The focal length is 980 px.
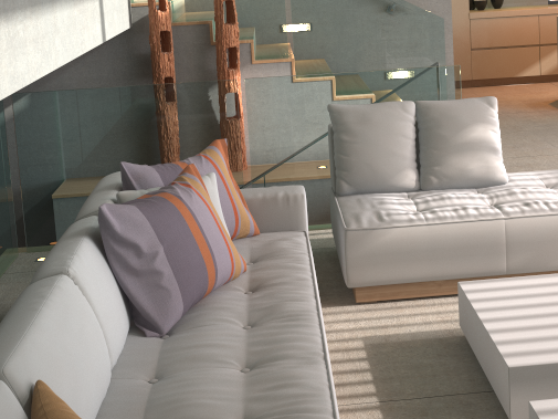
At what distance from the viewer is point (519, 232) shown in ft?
15.5

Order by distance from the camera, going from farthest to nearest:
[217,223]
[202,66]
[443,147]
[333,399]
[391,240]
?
1. [202,66]
2. [443,147]
3. [391,240]
4. [217,223]
5. [333,399]

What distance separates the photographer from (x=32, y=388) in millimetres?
2584

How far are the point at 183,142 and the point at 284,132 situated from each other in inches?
24.1

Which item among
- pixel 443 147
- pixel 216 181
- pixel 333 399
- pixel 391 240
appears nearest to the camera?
pixel 333 399

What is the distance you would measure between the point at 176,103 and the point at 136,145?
35cm

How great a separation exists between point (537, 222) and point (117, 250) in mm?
2140

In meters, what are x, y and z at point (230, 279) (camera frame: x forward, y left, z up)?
(4.06, 0.19, -0.28)

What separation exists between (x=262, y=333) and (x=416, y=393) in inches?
29.5

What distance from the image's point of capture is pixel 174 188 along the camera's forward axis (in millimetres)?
3910

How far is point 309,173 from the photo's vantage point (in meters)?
6.07

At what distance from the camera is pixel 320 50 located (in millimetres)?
7980

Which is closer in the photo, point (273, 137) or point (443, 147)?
point (443, 147)

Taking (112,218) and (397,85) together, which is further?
(397,85)

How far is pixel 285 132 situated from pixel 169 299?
249 centimetres

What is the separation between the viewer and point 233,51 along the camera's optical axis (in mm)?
7788

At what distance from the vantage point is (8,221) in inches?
233

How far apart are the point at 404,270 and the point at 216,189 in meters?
1.04

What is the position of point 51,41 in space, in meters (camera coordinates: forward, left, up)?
(4.90, 1.13, 0.84)

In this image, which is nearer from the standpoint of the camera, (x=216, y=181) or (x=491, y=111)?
(x=216, y=181)

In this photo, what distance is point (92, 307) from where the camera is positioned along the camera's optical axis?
3284 mm

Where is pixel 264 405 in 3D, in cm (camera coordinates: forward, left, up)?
(303, 4, -57)

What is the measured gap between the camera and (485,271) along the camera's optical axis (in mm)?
4787
